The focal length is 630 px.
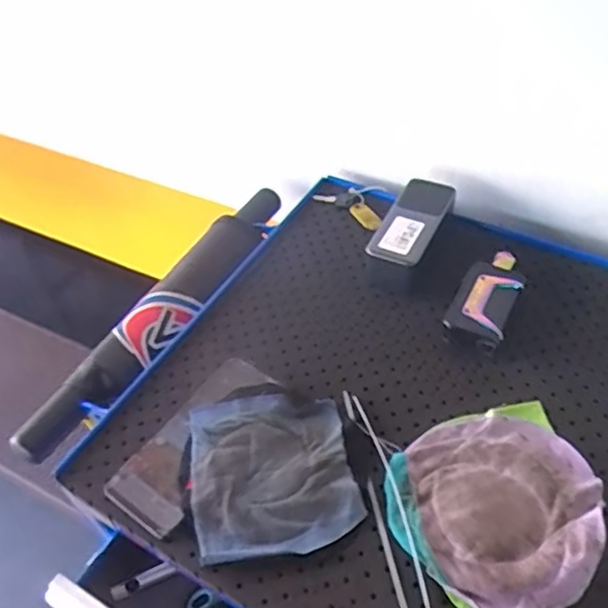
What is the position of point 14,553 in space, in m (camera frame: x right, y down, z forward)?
(-0.787, 0.680, 1.725)

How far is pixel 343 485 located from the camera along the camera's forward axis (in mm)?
510

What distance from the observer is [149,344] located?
2.231 feet

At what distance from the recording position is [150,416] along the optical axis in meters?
0.582

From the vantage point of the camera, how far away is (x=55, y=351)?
4.532 feet

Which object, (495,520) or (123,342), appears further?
(123,342)

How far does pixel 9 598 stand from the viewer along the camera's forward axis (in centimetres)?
164.7

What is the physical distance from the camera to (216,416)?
0.556m

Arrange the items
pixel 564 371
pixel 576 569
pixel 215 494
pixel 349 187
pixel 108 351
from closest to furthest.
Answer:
1. pixel 576 569
2. pixel 215 494
3. pixel 564 371
4. pixel 108 351
5. pixel 349 187

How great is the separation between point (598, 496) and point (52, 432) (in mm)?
502

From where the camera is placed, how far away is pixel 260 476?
519mm

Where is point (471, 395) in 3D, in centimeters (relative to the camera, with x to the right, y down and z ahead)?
(15.0, 8.1, 56.5)

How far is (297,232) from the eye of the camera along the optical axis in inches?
28.62

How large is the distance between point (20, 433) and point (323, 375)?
30.1cm

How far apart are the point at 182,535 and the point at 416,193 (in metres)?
0.406

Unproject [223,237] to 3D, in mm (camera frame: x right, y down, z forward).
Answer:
(-101, -83, 789)

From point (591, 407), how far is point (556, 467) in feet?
0.248

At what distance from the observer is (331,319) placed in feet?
2.094

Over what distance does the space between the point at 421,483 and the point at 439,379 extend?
11.2 cm

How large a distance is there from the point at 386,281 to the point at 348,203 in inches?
5.33

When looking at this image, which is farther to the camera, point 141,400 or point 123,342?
point 123,342

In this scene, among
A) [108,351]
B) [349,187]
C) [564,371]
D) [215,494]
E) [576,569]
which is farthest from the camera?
[349,187]

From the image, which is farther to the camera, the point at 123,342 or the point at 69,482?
the point at 123,342
